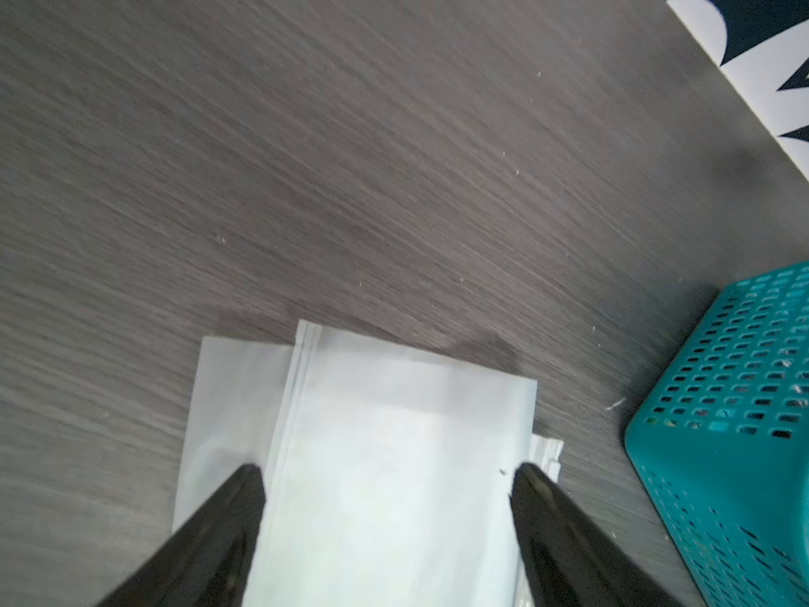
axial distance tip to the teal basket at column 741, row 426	0.072 m.
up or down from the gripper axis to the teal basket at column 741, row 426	Down.
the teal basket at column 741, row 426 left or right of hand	Right.
